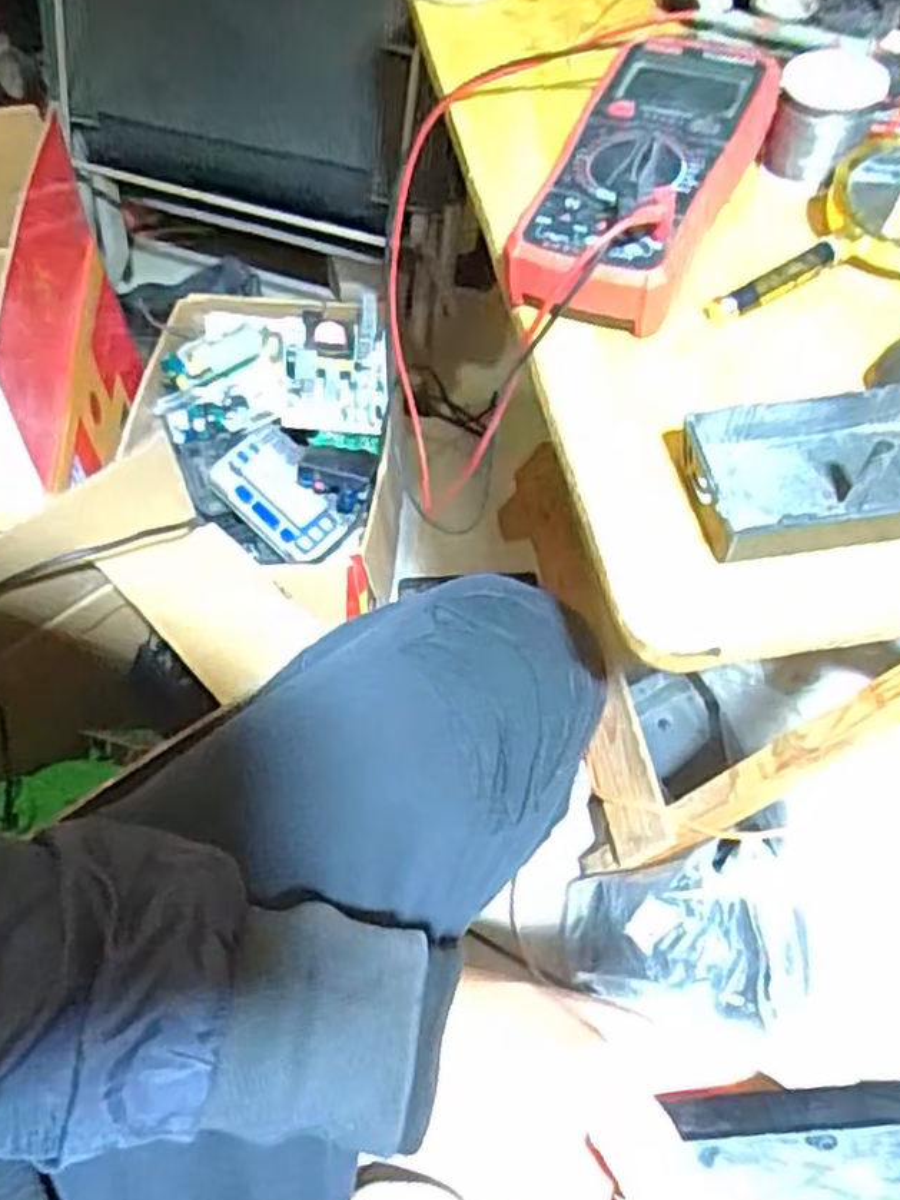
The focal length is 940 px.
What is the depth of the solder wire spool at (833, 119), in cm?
52.6
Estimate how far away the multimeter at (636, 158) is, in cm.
49.8
